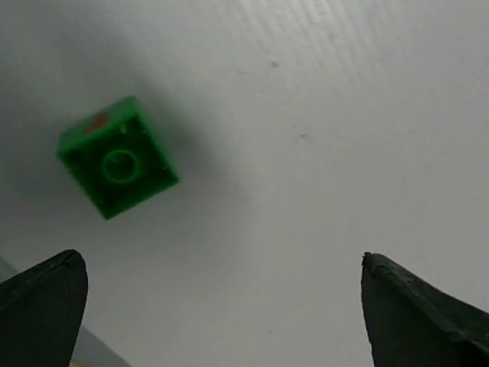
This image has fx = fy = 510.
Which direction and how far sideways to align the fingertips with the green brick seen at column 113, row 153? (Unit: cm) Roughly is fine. left by 4 cm
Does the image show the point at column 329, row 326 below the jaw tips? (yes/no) yes
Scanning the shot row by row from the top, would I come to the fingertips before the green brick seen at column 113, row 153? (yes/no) no
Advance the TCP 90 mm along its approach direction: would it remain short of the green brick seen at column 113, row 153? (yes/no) no
